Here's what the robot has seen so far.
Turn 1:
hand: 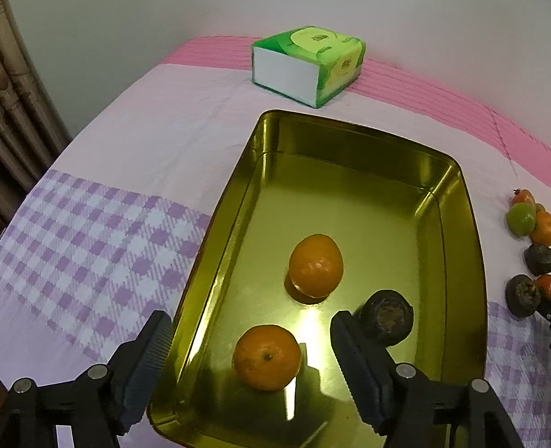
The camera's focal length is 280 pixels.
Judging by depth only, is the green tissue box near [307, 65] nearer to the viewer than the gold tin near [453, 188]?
No
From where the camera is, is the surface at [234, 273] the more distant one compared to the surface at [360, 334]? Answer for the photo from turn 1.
Yes
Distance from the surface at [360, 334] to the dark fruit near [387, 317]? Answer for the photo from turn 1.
7.6 centimeters
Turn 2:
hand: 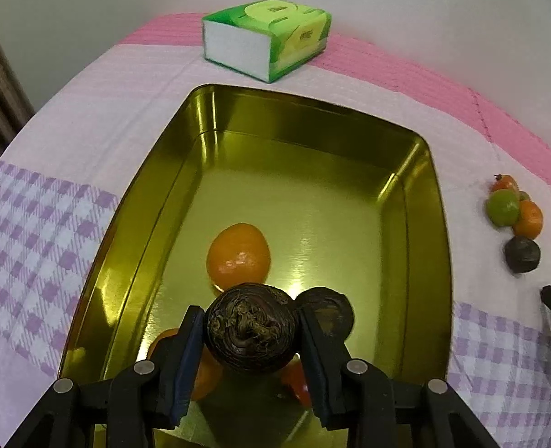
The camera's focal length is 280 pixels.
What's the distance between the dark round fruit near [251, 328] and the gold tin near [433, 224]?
12.7 centimeters
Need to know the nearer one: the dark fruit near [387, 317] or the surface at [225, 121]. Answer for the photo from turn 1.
The dark fruit near [387, 317]
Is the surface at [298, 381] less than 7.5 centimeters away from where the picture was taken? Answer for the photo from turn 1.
No
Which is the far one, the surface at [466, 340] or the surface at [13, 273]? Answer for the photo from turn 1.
The surface at [13, 273]
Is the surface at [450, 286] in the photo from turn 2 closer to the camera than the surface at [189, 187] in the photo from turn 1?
Yes
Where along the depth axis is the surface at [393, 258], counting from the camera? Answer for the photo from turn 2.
18.1 centimeters
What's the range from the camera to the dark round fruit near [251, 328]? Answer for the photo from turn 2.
9.7 centimeters
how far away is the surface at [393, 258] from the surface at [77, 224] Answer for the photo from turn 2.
22.6 centimeters
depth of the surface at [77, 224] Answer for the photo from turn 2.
16.6 centimeters
